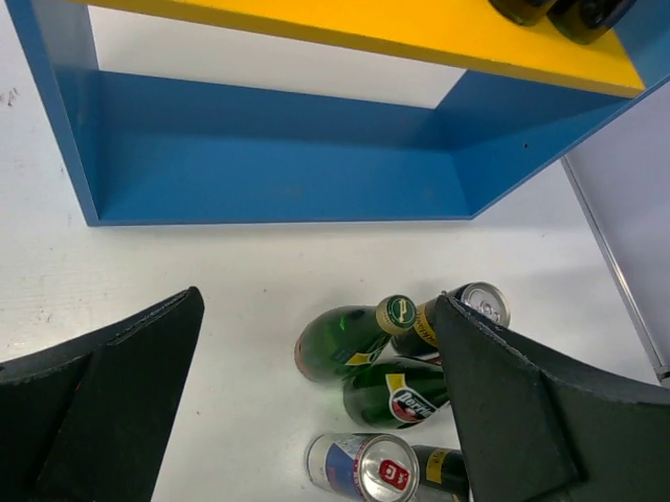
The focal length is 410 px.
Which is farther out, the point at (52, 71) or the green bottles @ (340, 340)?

The green bottles @ (340, 340)

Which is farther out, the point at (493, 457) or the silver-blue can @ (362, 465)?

The silver-blue can @ (362, 465)

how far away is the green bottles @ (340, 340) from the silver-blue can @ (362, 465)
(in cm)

Around 9.7 centimetres

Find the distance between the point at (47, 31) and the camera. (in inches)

Around 9.1 inches

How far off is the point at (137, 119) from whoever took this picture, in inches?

Around 18.5 inches

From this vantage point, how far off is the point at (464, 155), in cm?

Around 61.3 centimetres

